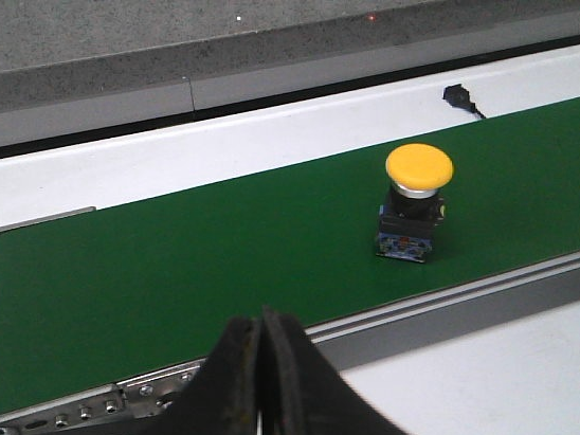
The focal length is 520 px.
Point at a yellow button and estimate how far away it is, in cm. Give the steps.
Position in the image: (418, 166)
Edges: (386, 166), (452, 166)
Apparent size = 452 - 386 = 66 px
Actual size ~ 3.7 cm
Depth = focal length * actual size / apparent size = 520 * 3.7 / 66 = 29.2 cm
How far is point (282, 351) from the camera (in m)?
0.092
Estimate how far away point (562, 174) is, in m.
0.416
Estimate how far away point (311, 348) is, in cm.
9.4
